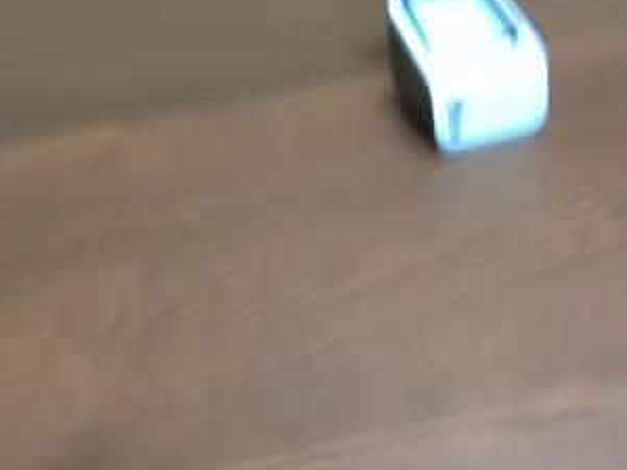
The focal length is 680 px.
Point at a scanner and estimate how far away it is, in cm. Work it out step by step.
Position in the image: (470, 59)
Opposite edges: (393, 70), (543, 40)
Size in the image = sqrt((543 - 393)**2 + (70 - 40)**2) = 153 px
True size ~ 11.1 cm
Depth = focal length * true size / size in the image = 680 * 11.1 / 153 = 49.3 cm
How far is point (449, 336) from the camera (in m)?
0.367
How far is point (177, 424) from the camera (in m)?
0.346
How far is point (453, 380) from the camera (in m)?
0.344
